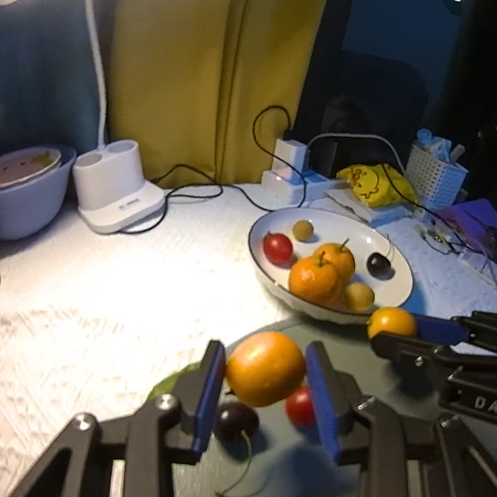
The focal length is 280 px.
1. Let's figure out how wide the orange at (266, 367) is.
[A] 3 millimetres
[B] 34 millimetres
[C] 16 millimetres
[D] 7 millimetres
B
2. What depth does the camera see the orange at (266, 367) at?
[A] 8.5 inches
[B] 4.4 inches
B
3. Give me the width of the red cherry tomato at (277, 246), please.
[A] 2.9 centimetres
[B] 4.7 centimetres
A
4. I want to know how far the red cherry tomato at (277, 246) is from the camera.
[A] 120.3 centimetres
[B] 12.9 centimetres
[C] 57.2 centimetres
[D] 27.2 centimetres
D
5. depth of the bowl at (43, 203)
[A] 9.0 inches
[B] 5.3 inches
A
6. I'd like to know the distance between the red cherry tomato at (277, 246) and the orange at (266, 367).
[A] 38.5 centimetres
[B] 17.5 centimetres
B
